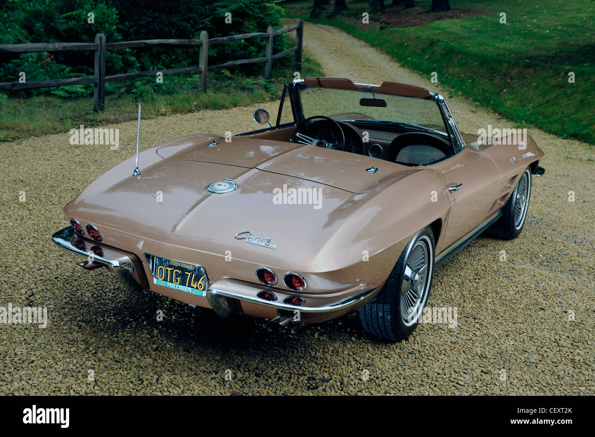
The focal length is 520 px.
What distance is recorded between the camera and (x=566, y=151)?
31.6 ft

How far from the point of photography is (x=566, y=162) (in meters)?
8.84

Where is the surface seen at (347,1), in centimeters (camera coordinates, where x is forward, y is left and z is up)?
(3456, -328, 1433)

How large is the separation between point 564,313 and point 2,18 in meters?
14.4

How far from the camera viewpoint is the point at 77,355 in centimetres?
304

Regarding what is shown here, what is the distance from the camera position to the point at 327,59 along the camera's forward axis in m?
17.5

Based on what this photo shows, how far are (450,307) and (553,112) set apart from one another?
9.50 metres

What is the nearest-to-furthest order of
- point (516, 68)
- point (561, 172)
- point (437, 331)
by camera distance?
point (437, 331) → point (561, 172) → point (516, 68)

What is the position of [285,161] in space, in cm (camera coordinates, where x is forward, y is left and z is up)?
(353, 8, 38)

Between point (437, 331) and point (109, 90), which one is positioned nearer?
point (437, 331)

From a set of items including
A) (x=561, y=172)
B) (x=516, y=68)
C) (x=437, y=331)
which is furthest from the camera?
(x=516, y=68)

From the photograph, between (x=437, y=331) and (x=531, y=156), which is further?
(x=531, y=156)

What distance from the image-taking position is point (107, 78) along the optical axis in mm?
9438

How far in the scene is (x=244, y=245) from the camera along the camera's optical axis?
2674 millimetres

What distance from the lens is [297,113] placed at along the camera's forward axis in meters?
4.78

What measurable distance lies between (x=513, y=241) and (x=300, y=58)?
1189 centimetres

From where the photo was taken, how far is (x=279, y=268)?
8.34 ft

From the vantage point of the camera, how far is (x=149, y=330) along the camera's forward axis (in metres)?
3.33

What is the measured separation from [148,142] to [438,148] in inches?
213

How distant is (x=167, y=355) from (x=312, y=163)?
4.98 feet

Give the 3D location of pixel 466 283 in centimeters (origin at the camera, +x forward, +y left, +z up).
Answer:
(426, -137, -53)

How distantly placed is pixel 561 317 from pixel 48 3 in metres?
12.9
